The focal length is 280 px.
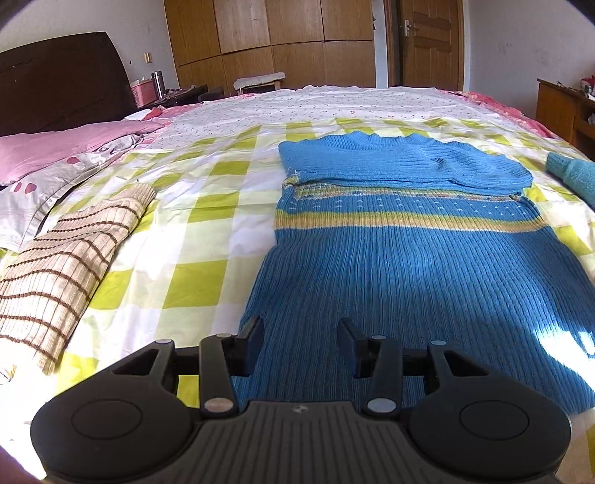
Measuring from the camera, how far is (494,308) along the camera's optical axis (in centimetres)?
17.8

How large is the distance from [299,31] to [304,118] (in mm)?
1789

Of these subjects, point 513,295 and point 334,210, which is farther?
point 334,210

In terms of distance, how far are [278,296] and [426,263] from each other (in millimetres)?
126

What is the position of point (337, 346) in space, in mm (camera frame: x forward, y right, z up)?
(174, 24, -57)

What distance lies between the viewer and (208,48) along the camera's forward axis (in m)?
1.73

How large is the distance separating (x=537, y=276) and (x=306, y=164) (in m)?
0.29

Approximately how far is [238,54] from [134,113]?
1222mm

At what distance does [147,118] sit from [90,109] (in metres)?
0.30

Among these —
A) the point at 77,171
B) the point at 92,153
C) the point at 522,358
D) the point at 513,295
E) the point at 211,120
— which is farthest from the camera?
the point at 211,120

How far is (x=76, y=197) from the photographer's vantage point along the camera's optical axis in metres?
0.44

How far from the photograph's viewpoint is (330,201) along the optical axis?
0.975 ft

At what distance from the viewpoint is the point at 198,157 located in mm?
471

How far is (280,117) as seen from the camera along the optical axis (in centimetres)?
67.6

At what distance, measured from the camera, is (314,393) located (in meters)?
0.15

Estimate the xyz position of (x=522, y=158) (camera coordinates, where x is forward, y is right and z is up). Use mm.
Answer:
(400, 452, 204)

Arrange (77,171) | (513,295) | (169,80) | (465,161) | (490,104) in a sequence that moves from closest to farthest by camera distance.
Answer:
(513,295) → (465,161) → (77,171) → (490,104) → (169,80)

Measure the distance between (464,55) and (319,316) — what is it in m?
3.45

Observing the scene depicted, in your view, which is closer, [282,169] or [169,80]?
[282,169]

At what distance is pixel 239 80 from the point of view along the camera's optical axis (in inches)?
68.85

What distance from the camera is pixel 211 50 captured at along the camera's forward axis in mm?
1744

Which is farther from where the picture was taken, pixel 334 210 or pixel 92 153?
pixel 92 153

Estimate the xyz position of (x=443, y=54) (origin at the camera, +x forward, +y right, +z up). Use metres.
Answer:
(2.030, 1.520, 2.150)
